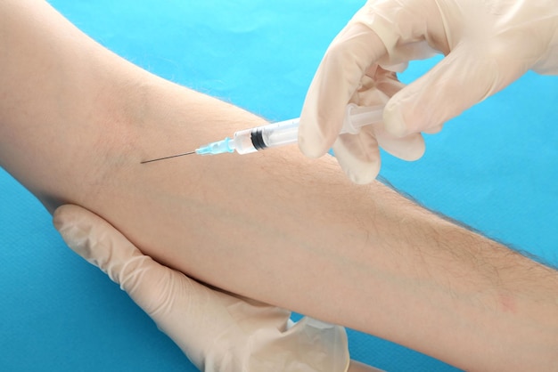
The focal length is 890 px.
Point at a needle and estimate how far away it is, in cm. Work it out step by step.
Location: (168, 157)
Opposite edges: (140, 163), (195, 151)
Size in pixels = sqrt((195 - 140)^2 + (163 - 151)^2) = 56 px
Actual size: about 2.7 cm
Depth = focal length * actual size / size in pixels = 890 * 2.7 / 56 = 42.9 cm
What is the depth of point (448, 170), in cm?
53.9
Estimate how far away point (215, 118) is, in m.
0.442
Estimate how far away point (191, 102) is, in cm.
44.7
